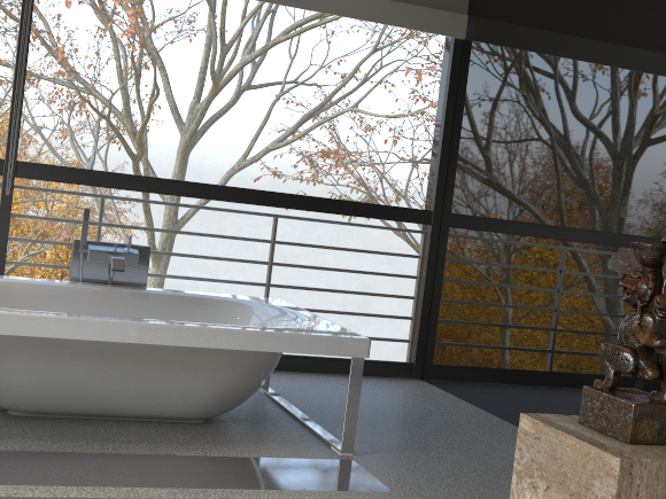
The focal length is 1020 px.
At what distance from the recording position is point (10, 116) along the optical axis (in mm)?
5557

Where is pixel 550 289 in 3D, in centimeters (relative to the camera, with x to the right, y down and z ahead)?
(111, 20, 520)

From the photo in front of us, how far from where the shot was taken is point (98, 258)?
17.1ft

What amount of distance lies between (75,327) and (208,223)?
3.73m

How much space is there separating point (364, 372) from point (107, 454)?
2716mm

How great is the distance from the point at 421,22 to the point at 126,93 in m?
11.3

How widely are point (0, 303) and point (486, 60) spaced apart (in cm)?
313

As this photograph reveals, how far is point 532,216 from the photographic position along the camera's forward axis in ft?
17.8

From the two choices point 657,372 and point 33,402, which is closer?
point 657,372

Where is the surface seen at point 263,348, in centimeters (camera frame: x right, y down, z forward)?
(-28, 40, 416)

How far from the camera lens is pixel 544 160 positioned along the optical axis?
5372 millimetres

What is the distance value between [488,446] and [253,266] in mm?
3330

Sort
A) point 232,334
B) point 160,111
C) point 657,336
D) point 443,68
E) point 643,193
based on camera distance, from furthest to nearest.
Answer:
point 443,68, point 160,111, point 643,193, point 232,334, point 657,336

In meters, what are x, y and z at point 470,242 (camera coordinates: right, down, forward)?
(0.82, -0.04, 6.07)

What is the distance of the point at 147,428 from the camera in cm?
439

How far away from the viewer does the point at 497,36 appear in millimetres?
5995

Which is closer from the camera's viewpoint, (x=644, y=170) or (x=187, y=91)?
(x=644, y=170)

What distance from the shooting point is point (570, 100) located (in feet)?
17.1

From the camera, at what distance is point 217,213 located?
7560mm

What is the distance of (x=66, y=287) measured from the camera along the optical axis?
16.5ft

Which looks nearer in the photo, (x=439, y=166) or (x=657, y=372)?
(x=657, y=372)

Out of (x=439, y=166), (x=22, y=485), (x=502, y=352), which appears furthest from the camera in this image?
(x=439, y=166)

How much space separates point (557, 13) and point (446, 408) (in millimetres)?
2227
